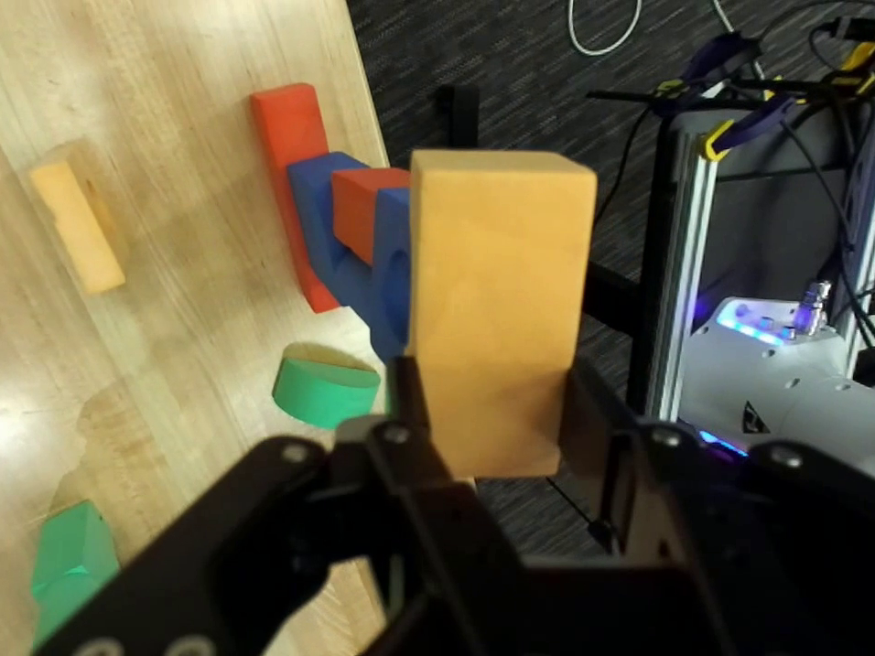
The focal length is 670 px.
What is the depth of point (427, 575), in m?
0.086
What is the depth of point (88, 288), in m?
0.388
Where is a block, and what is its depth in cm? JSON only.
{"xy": [502, 300], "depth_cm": 16.2}
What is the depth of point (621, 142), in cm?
169.9
